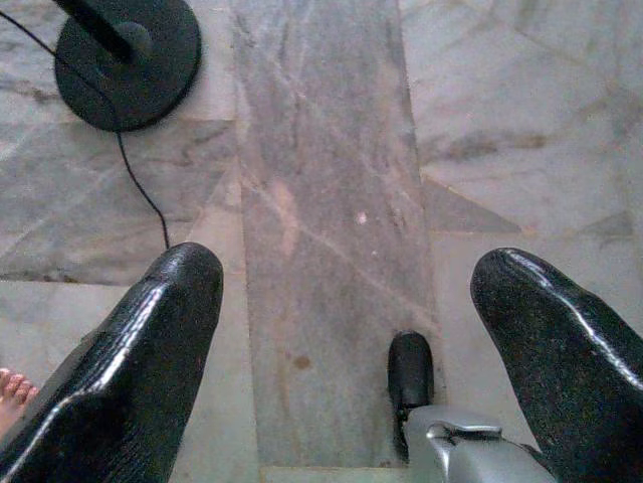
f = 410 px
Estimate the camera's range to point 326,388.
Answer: 0.671 m
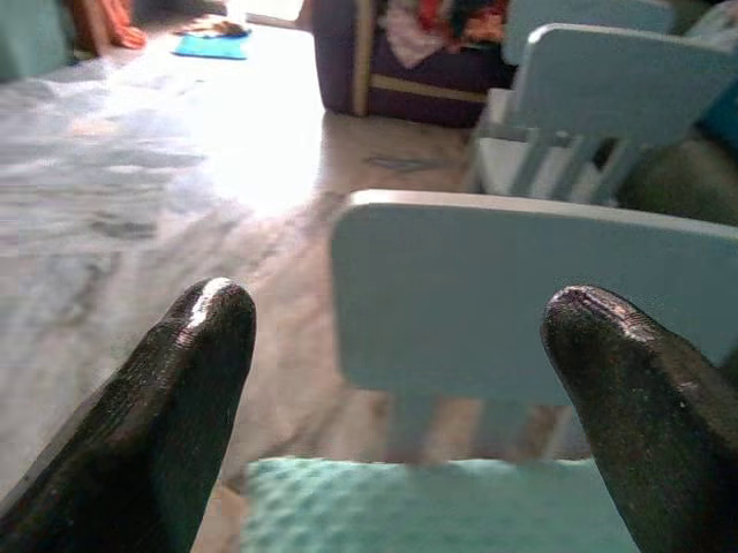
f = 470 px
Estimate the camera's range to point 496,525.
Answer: 0.362 m
